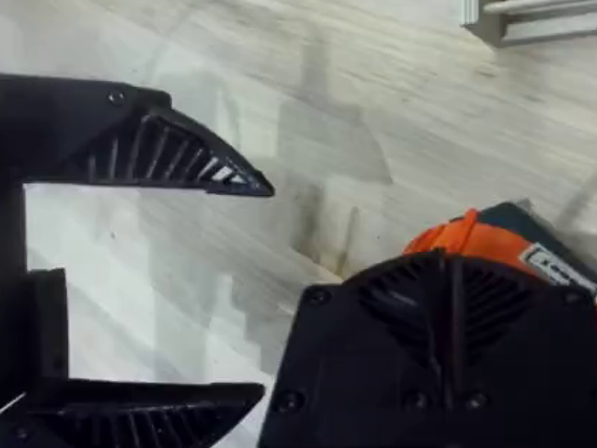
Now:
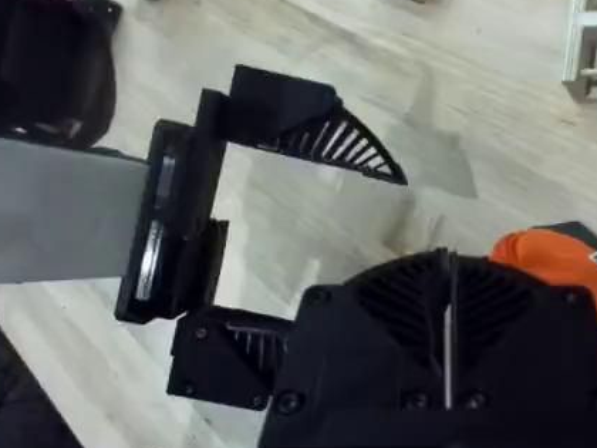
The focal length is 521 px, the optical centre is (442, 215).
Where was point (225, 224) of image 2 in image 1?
[57, 274]
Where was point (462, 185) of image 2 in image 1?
[373, 169]
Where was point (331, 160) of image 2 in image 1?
[162, 180]
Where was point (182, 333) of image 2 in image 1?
[1, 434]
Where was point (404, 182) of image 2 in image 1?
[268, 190]
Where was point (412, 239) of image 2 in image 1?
[328, 240]
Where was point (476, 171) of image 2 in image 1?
[387, 149]
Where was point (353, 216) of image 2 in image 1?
[258, 220]
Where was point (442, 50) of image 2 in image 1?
[327, 0]
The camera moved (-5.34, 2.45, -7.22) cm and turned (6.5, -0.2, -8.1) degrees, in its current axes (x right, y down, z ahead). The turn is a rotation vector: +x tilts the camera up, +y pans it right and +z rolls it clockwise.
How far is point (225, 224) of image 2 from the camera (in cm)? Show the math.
In image 1: (57, 274)
Lens distortion: small
With the camera's turn undone = (57, 274) rotated by (-6.5, 0.2, 8.1) degrees = (46, 279)
Parallax in x = 46 - 225 = -179 px
Pixels from centre = 46 - 442 = -396 px
Depth = (focal length * move right - pixels from centre * move ahead) / parallax = (521 * (-5.34) - (-396) * (-7.22)) / (-179) = (-2782.14 - 2859.12) / (-179) = -5641.26 / (-179) = 31.5 cm
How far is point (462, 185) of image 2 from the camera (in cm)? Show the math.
In image 1: (373, 169)
Lens distortion: small
With the camera's turn undone = (373, 169) rotated by (-6.5, 0.2, 8.1) degrees = (378, 219)
Parallax in x = 378 - 462 = -84 px
Pixels from centre = 378 - 442 = -64 px
Depth = (focal length * move right - pixels from centre * move ahead) / parallax = (521 * (-5.34) - (-64) * (-7.22)) / (-84) = (-2782.14 - 462.08) / (-84) = -3244.22 / (-84) = 38.6 cm
